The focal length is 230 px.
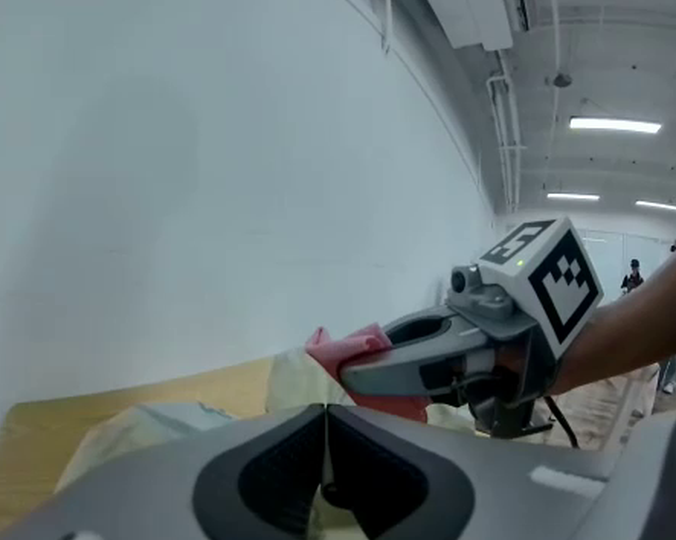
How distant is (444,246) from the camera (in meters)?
1.583

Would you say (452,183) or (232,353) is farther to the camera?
(452,183)

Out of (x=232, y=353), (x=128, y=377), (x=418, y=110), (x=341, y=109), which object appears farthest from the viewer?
(x=418, y=110)

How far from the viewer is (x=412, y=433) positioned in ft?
0.231

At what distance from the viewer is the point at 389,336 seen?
18.8 cm

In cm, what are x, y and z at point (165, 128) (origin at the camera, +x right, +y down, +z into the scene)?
(-31.6, -27.4, 33.3)

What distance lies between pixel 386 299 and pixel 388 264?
152 millimetres

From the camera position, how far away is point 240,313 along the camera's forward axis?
0.477 m

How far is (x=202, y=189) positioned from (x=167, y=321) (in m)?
0.264

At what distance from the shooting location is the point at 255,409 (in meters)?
0.324

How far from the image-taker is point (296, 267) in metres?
0.597

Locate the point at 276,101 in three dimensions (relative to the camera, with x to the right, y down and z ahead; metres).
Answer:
(-0.149, -0.437, 0.514)

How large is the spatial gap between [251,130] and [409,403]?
0.587 metres

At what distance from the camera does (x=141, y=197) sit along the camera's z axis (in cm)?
31.7

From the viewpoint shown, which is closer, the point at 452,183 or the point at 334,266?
the point at 334,266

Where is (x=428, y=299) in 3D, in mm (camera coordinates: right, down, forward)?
(566, 181, 1387)

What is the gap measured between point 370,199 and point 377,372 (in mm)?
777

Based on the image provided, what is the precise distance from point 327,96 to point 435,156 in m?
1.026

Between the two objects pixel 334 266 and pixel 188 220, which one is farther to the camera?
pixel 334 266

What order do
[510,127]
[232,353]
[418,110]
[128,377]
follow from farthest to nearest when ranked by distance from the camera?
[510,127] → [418,110] → [232,353] → [128,377]

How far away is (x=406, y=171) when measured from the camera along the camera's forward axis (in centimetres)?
106.9

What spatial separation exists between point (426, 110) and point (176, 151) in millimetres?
1509

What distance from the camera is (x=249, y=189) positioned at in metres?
0.482
